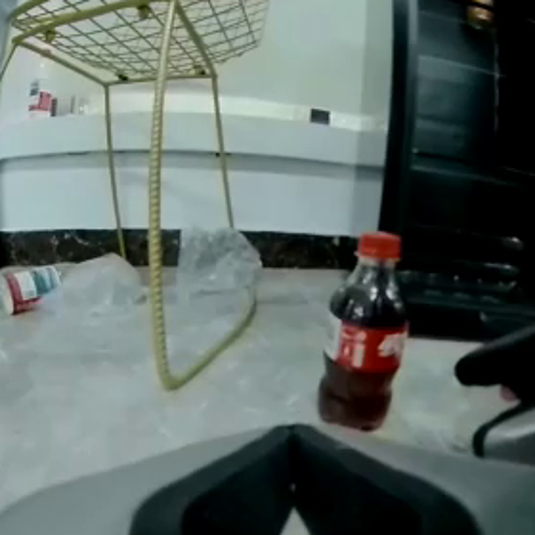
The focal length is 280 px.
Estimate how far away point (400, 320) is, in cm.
18.1
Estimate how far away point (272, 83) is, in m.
0.76
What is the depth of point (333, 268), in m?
0.76
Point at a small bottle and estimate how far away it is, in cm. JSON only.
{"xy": [365, 344], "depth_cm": 18.2}
